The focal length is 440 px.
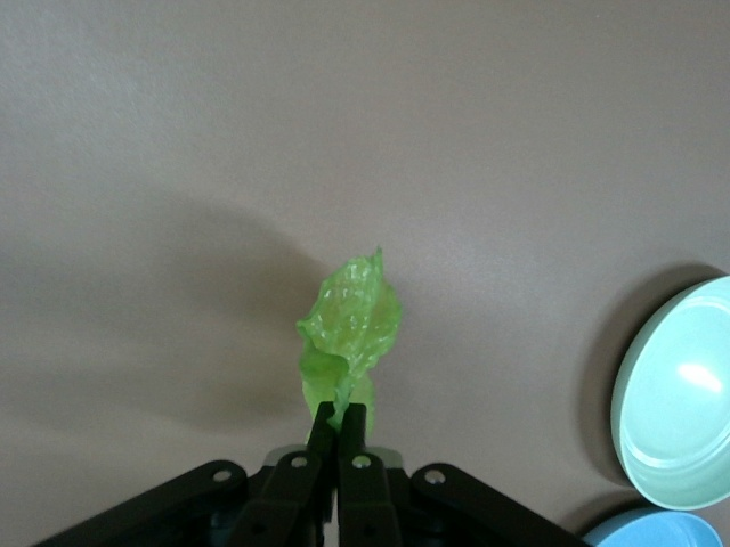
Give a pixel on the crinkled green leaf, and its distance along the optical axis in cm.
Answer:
(353, 324), 16.4 cm

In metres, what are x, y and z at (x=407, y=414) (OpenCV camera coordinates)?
(0.026, 0.092, 0.299)

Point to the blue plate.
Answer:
(649, 533)

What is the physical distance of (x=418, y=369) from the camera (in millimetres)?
295

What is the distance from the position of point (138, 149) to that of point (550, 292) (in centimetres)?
27.5

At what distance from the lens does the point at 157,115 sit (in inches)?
8.86

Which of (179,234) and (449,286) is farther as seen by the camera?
(449,286)

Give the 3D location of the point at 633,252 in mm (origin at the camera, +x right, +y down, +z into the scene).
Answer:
(201, -20, 332)

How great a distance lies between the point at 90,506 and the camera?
0.248 metres

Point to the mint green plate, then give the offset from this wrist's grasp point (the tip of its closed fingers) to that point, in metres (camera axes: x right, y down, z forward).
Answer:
[674,416], offset (0.265, 0.053, 0.200)

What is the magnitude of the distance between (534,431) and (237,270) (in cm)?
24.8

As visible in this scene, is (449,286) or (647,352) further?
(647,352)

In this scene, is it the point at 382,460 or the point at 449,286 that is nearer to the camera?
the point at 382,460

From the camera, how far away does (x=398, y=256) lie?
0.277 m

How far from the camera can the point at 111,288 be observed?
0.756 feet

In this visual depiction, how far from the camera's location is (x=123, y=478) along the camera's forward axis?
250mm

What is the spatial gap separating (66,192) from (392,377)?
21.1 centimetres

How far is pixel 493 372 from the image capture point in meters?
0.313

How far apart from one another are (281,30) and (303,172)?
0.248 feet

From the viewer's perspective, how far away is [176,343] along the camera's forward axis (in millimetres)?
245
